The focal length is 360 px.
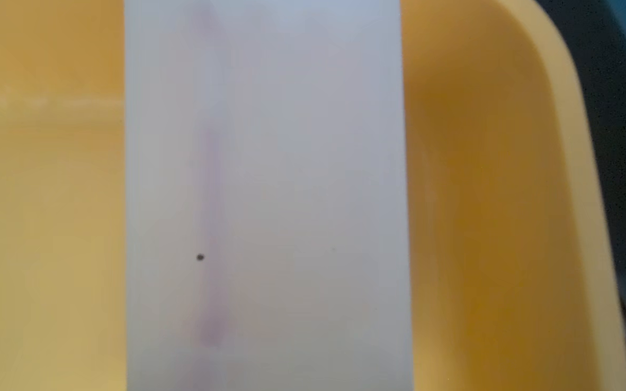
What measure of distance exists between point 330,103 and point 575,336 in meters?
0.085

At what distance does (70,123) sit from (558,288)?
0.209 m

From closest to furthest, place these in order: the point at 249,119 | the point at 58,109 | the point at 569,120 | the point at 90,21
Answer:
the point at 249,119 < the point at 569,120 < the point at 90,21 < the point at 58,109

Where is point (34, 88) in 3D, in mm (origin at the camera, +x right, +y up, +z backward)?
(-143, 52, -168)

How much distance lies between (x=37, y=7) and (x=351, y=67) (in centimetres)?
13.9

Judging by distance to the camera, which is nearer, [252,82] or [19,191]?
[252,82]

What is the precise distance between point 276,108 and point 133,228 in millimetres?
41

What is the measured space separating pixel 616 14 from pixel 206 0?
0.115m

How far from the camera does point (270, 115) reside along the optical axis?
0.083 meters

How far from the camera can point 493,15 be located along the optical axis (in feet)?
0.420

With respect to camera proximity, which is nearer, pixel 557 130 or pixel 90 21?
pixel 557 130

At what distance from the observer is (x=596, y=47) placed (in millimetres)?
125

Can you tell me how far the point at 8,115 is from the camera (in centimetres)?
16.8

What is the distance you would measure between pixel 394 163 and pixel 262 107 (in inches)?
1.29

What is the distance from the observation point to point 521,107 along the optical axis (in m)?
0.123

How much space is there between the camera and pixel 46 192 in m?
0.161

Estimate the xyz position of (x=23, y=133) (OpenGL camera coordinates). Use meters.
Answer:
(-0.149, 0.030, -0.166)

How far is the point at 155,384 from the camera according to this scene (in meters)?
0.071

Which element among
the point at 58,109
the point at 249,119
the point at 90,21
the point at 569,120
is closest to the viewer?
the point at 249,119

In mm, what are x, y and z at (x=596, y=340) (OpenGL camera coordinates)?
(69, -33, -96)

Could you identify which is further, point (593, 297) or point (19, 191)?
point (19, 191)

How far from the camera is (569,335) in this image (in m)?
0.102

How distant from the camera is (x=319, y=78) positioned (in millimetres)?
86
